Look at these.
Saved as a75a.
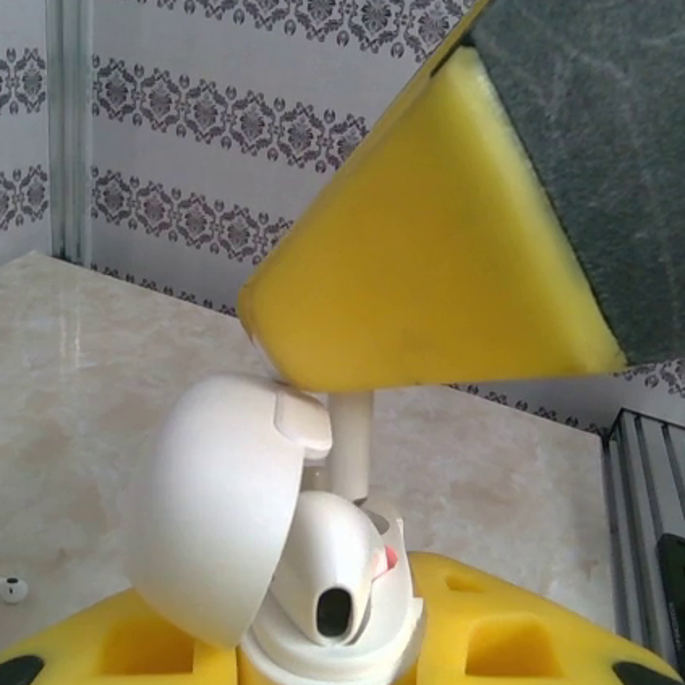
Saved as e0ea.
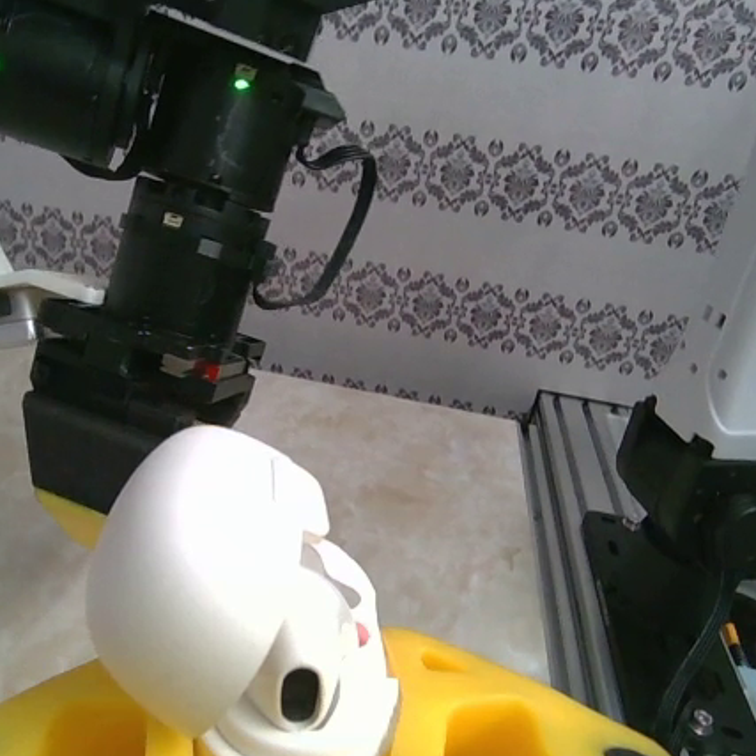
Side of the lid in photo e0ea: left.
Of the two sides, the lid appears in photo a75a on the left.
